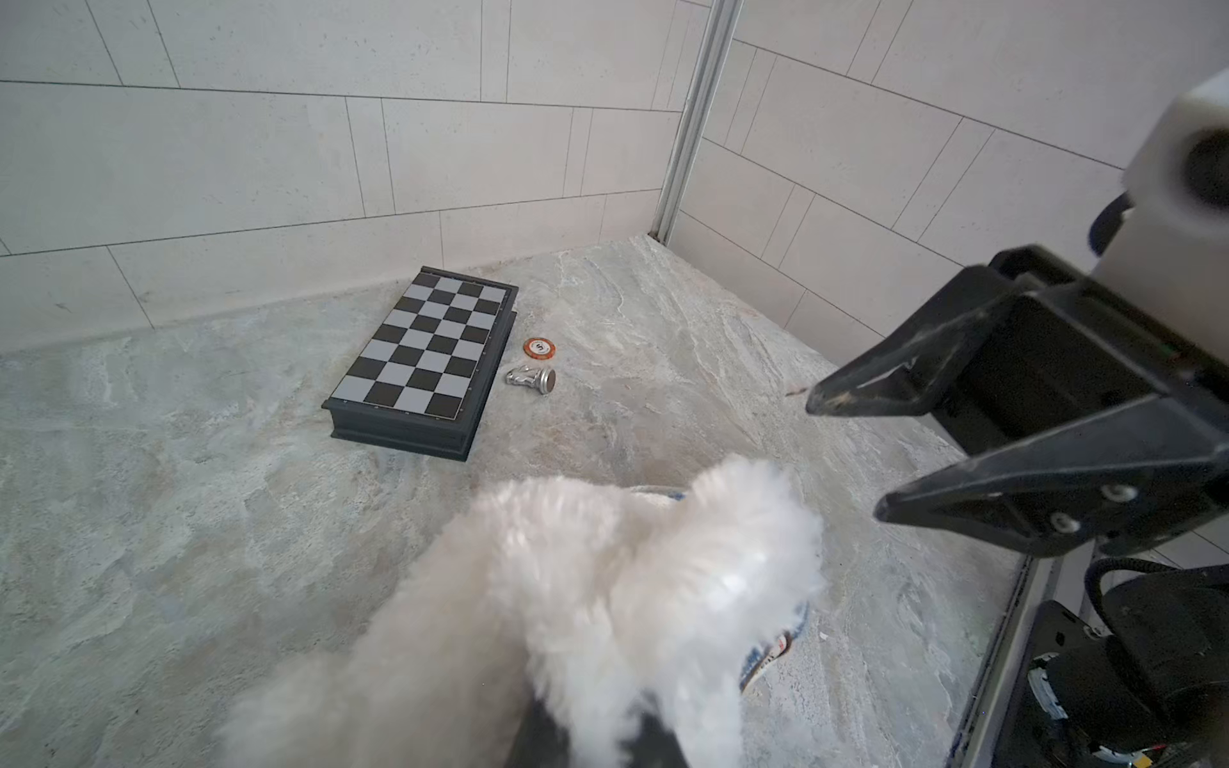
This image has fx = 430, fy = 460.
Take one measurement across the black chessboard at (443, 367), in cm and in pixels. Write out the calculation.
Physical span ≈ 13.5 cm
Opposite edges: (367, 342), (491, 383)
Span in pixels = sqrt((491 - 367)^2 + (383 - 342)^2) = 131 px
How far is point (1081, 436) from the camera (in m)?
0.13
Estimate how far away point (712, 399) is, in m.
0.55
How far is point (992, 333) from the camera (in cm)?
17.2
